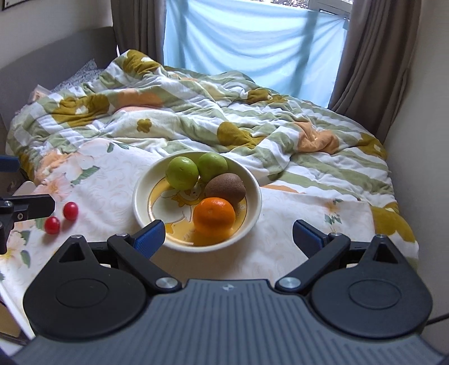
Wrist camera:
For the bowl at column 155, row 199 to get to the kiwi, it must be dragged across the image to the right.
From the bowl at column 155, row 199, the spot where the small green fruit at column 181, row 173 is lies, in the camera's frame, 4.7 cm to the right, 4.2 cm up and 0.8 cm back.
Given the location of the bowl at column 155, row 199, the move that brings the orange at column 214, row 216 there in camera terms is 9.9 cm to the left, 1.2 cm up and 5.8 cm forward.
